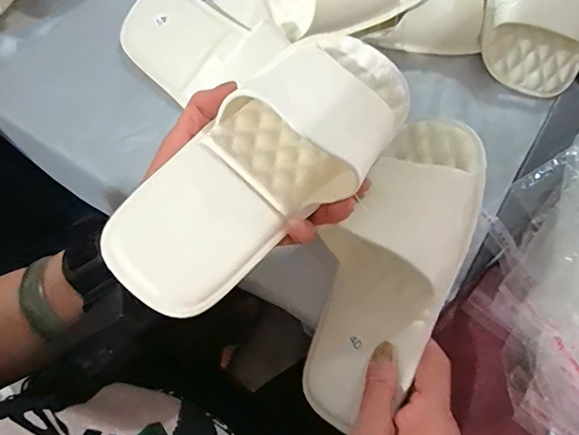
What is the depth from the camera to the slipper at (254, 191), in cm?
26.8
